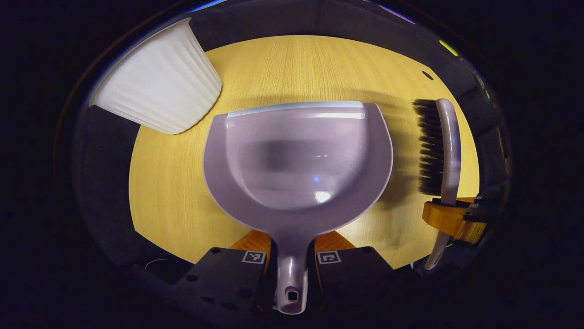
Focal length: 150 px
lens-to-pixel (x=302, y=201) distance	12 centimetres
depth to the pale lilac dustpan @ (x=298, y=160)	13 centimetres
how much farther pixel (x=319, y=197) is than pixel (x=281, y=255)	3 centimetres
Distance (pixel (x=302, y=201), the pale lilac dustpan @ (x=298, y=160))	4 centimetres
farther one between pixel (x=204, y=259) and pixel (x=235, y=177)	pixel (x=235, y=177)
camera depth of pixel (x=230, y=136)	13 centimetres
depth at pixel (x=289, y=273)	9 centimetres
